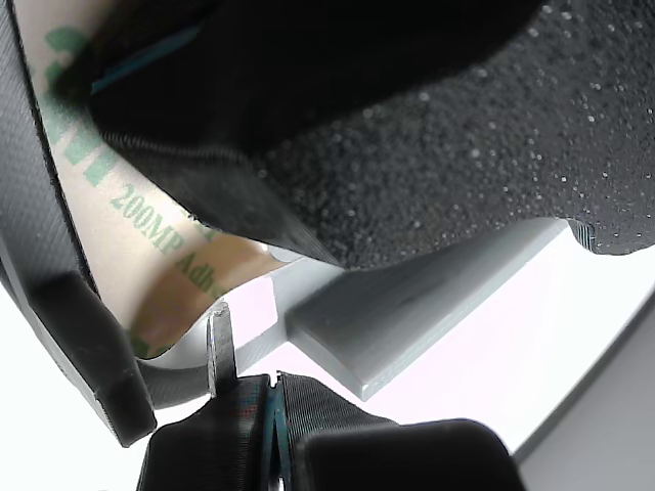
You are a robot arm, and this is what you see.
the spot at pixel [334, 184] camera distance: 6cm
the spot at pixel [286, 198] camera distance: 7cm
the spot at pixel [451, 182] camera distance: 7cm
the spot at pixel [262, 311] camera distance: 13cm
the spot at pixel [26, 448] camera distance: 17cm
